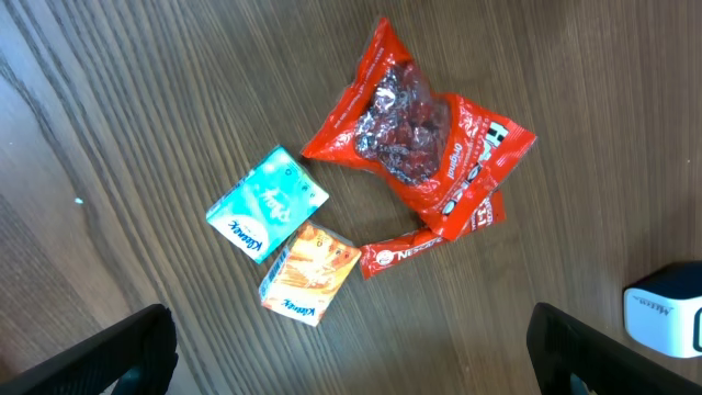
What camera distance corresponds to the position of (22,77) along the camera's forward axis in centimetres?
21.3

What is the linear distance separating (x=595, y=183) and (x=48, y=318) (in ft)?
1.668

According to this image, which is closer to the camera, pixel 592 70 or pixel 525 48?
pixel 525 48

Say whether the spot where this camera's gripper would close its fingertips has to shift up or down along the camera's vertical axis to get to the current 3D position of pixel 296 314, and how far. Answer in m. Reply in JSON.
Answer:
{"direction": "down", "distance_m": 0.058}

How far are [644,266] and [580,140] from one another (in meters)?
0.216

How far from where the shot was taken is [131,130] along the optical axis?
0.779 feet

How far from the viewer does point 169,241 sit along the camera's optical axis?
0.263 m

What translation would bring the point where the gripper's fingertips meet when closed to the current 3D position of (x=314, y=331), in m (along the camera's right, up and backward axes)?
(-0.033, -0.087, -0.226)

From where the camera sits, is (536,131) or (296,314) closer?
(296,314)

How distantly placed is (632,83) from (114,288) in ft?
1.678

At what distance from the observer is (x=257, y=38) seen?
0.247 m

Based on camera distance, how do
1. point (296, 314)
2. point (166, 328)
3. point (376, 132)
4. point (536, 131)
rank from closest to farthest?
point (166, 328) < point (376, 132) < point (296, 314) < point (536, 131)

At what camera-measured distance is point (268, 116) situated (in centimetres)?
26.3

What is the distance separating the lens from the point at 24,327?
24.7 centimetres

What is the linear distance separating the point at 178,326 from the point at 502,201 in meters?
0.310

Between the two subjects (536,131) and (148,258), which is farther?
(536,131)

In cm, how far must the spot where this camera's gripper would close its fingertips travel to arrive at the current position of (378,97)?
18.1

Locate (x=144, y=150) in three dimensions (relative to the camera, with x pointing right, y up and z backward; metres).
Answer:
(-0.143, 0.032, -0.243)

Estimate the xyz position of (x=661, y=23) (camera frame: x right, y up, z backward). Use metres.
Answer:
(0.313, 0.176, -0.357)

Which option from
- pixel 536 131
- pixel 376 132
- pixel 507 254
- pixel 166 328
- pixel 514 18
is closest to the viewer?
pixel 166 328

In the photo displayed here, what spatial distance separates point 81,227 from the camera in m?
0.243

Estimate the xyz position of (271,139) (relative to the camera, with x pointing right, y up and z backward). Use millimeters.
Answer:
(-61, 44, -267)

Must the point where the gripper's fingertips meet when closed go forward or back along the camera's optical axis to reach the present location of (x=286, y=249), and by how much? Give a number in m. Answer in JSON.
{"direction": "forward", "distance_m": 0.178}

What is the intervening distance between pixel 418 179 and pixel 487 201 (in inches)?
4.07

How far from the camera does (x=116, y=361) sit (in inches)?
2.91

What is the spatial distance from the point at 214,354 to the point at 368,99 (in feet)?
0.792

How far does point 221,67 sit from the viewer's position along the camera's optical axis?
24.5 cm
